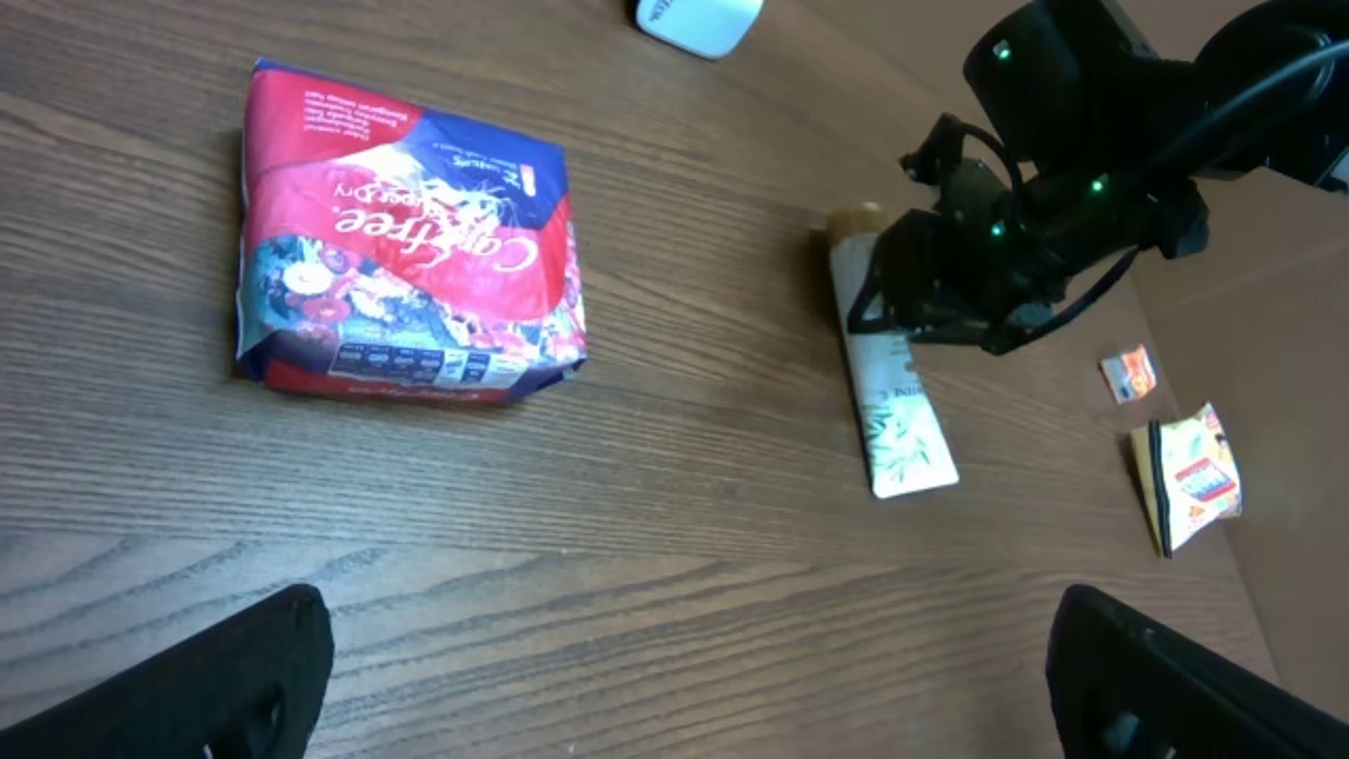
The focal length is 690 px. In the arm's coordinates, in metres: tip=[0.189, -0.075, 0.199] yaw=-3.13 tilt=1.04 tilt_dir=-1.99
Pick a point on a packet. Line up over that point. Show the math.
Packet: at (409, 273)
Where the gripper would land: (337, 669)
Gap right in the picture ≈ -0.014 m (measured parallel to the ground, though from here the point appears right of the landing spot)
Gap up in the picture ≈ 0.136 m
Picture right, in the arm's axes = (cos(yaw), sin(yaw)) = (cos(-3.13), sin(-3.13)) = (-1.000, -0.012)
Picture up, in the arm's axes = (-sin(yaw), cos(yaw)) = (0.012, -1.000)
Move = gap right × picture right + gap up × picture up = -0.014 × (-1.000, -0.012) + 0.136 × (0.012, -1.000) = (0.016, -0.136) m
Target = tip + move = (0.189, -0.075) + (0.016, -0.136) = (0.205, -0.211) m
Length of the move = √(0.016² + (-0.136)²) = 0.137 m
Lined up before moving (within 0.02 m)? 0.137 ≥ 0.02, so no
